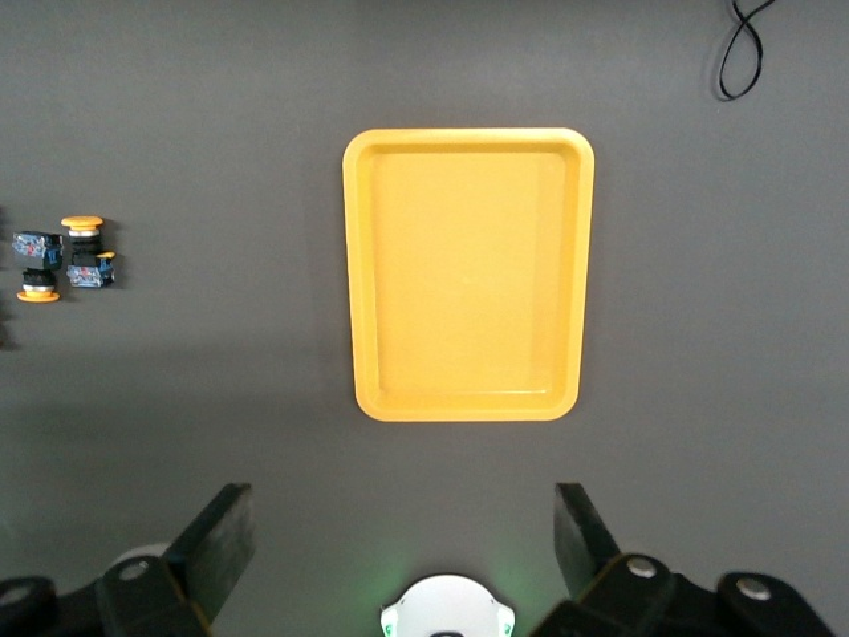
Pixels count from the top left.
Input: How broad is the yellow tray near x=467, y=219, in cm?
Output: 26 centimeters
